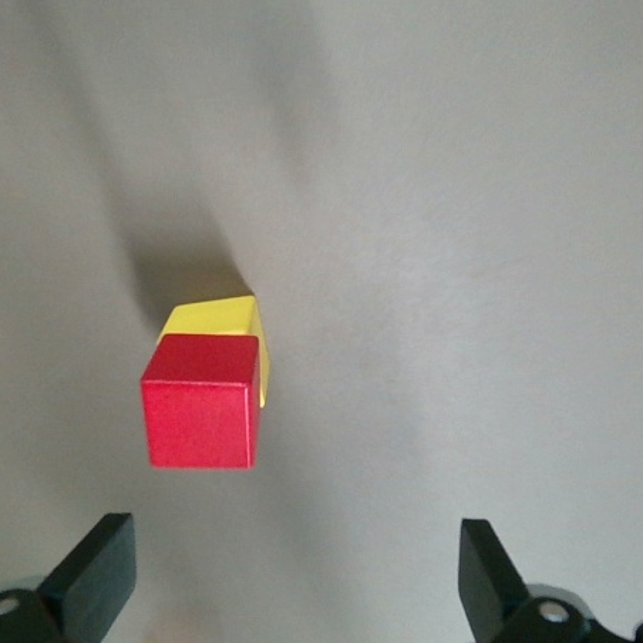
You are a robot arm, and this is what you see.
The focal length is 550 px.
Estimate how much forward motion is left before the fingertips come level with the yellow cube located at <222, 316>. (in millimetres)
145 mm

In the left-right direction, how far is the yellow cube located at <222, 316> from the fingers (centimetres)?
5.0 cm to the left

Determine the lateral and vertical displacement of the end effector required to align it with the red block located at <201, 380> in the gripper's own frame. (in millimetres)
49 mm to the left, 38 mm up

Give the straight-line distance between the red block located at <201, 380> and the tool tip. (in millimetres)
106 mm

